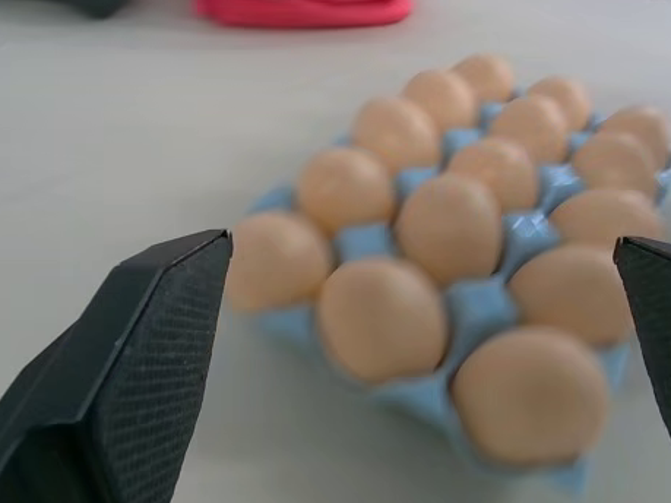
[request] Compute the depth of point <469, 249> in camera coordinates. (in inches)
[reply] The camera is 8.1 in from point <469, 249>.
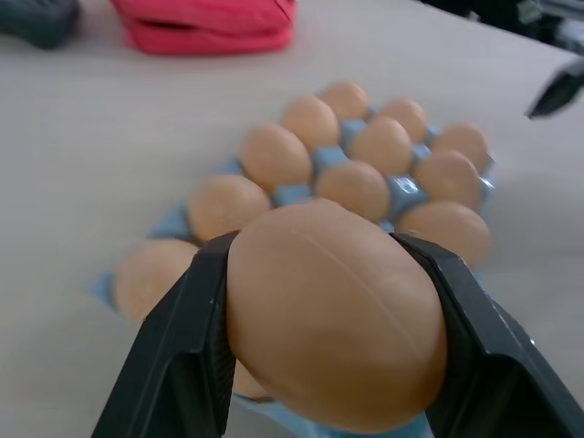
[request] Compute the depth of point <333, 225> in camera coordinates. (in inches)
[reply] The camera is 2.9 in from point <333, 225>.
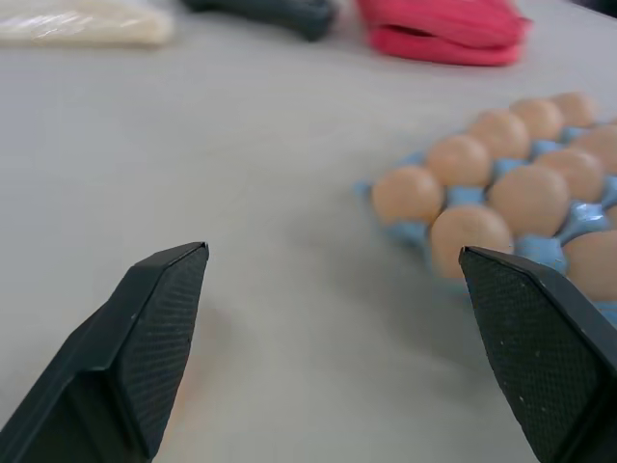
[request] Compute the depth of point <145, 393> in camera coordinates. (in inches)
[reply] The camera is 2.5 in from point <145, 393>.
